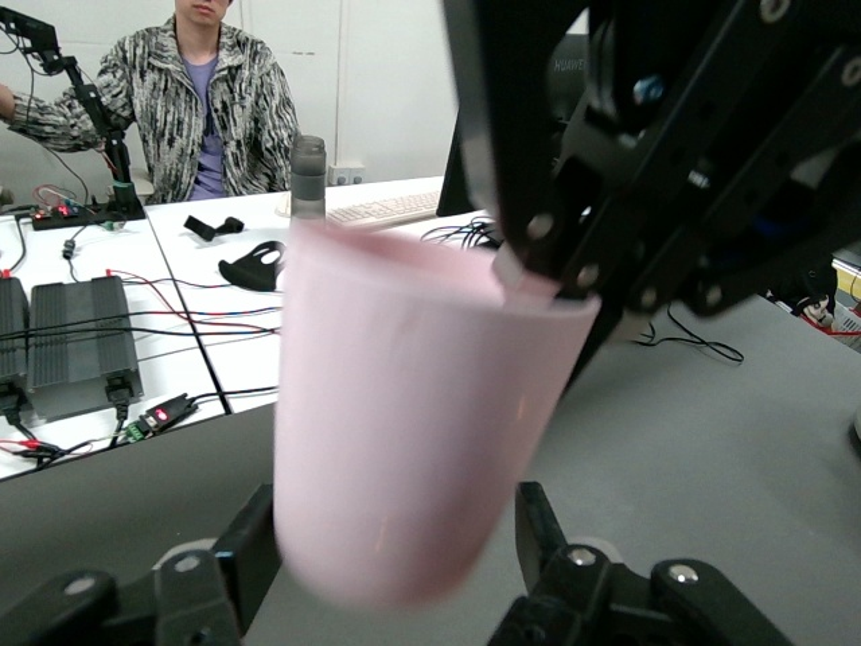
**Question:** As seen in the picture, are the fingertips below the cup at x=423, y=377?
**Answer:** Yes.

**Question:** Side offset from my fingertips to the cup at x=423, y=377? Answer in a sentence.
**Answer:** The lateral move that lines the hand up with the cup at x=423, y=377 is 0.8 centimeters right.

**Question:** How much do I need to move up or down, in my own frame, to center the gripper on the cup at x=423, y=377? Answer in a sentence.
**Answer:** On the wrist cam picture, the cup at x=423, y=377 is away from where the fingers aim, vertically, by 5.9 centimeters up.

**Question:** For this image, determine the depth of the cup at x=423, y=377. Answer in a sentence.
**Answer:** The cup at x=423, y=377 has a depth from the camera of 9.8 centimeters.

